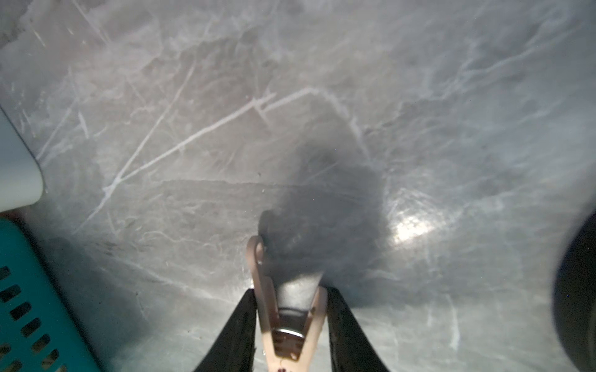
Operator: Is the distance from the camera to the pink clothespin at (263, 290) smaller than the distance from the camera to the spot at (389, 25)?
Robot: no
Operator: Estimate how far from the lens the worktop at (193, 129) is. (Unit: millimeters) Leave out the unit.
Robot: 89
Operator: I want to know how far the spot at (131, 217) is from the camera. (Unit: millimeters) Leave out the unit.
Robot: 108
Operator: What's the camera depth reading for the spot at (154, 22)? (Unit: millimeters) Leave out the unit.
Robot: 81
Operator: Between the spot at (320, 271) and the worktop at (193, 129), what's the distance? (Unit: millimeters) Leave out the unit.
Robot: 81
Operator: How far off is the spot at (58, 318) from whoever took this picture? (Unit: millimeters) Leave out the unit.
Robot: 129
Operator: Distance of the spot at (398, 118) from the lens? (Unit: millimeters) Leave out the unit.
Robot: 73
